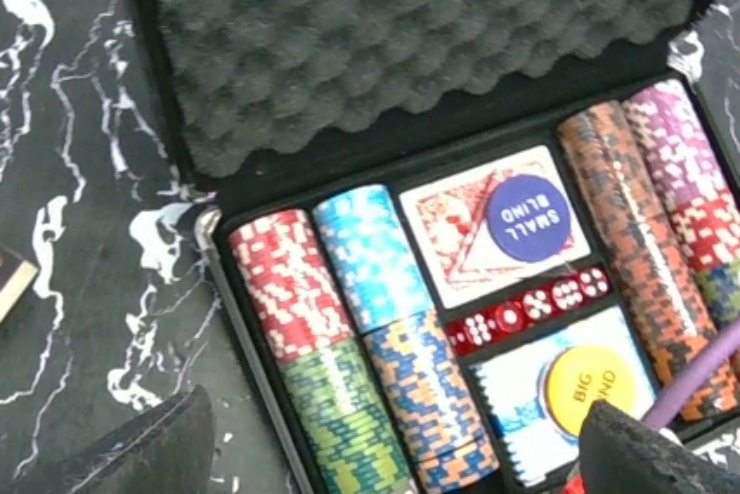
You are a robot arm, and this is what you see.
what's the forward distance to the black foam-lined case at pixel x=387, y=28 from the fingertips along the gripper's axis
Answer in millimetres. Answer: 211 mm
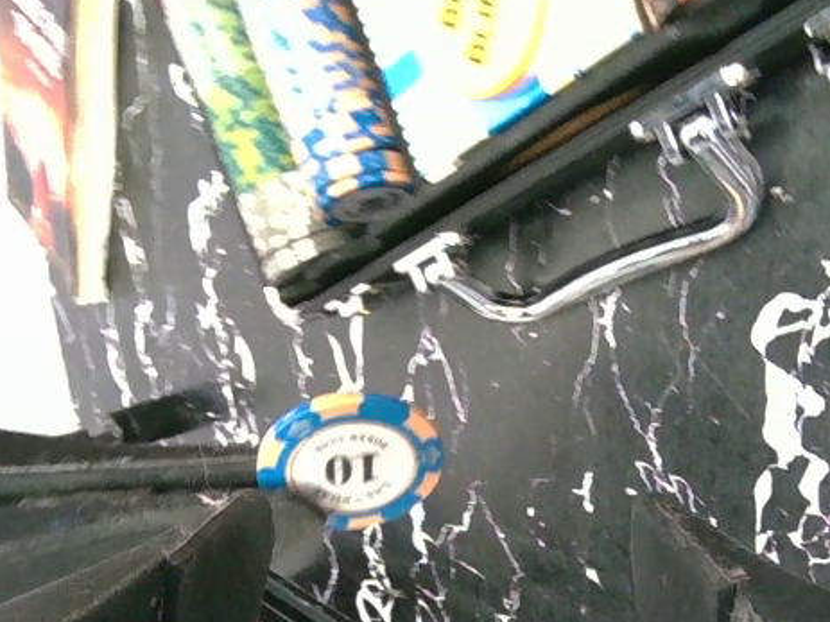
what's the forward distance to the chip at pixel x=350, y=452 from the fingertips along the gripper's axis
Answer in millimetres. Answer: 18 mm
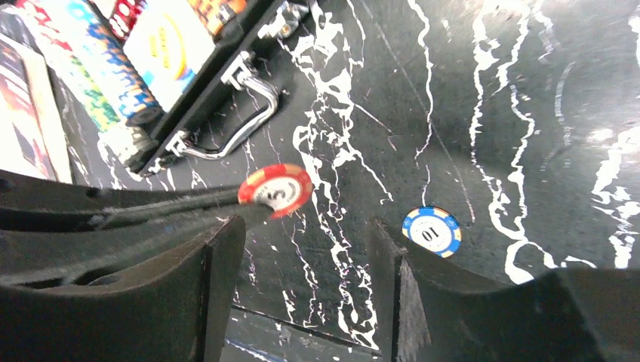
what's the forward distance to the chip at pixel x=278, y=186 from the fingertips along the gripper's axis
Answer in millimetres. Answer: 26 mm
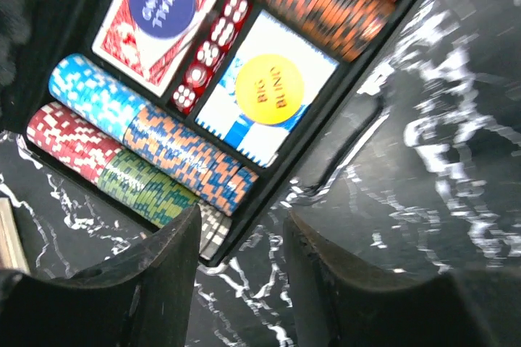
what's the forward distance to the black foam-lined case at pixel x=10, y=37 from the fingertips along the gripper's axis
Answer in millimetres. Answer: 133 mm
